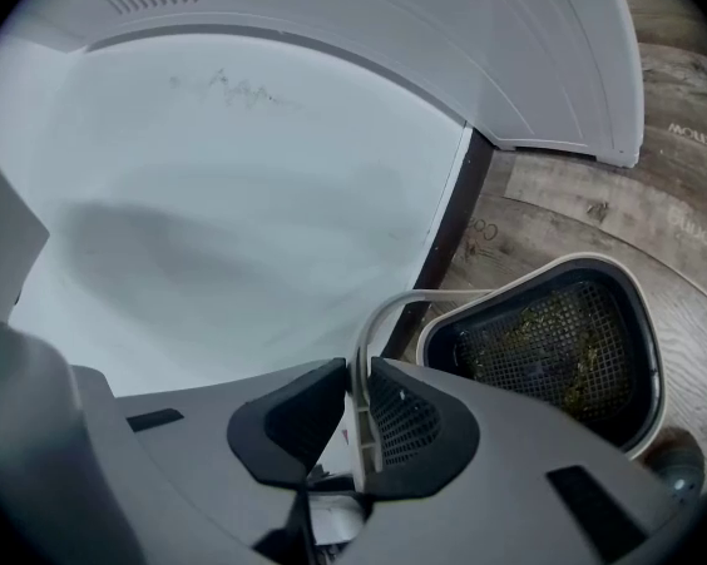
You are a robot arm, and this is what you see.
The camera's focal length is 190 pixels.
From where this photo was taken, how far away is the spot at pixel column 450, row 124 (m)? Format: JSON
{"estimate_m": 0.254}
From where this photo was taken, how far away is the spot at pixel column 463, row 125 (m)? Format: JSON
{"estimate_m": 0.256}
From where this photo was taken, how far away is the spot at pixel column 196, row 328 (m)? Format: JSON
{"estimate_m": 0.296}
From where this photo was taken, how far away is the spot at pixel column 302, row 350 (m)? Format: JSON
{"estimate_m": 0.411}
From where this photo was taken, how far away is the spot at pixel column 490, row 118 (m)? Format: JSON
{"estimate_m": 0.201}
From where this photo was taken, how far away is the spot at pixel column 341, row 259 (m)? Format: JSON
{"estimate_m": 0.333}
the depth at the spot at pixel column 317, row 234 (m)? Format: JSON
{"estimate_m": 0.294}
